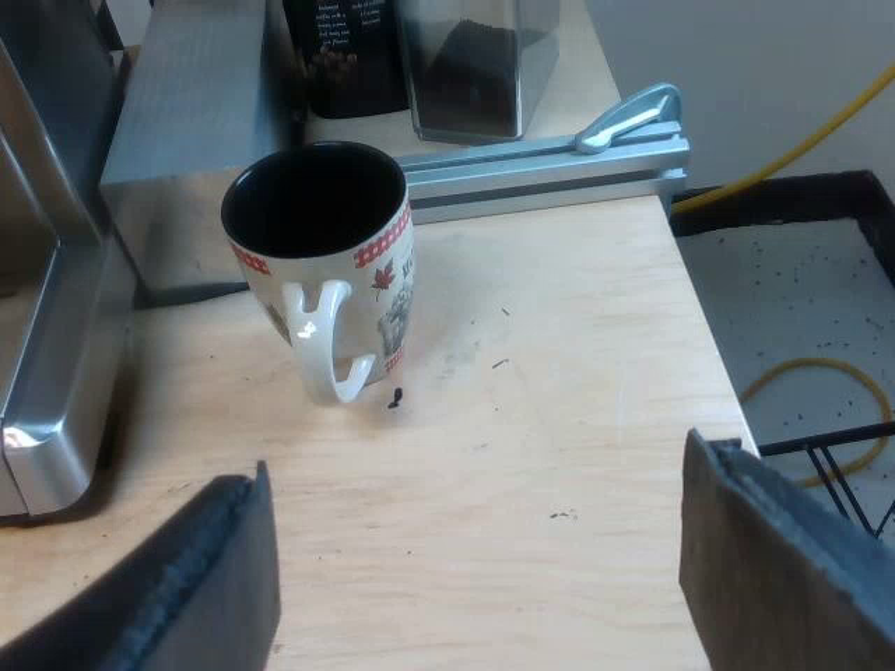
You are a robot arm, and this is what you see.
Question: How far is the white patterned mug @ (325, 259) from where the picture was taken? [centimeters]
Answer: 34.9

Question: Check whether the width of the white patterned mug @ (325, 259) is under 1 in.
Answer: no

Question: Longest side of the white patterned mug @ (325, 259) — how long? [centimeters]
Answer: 12.0

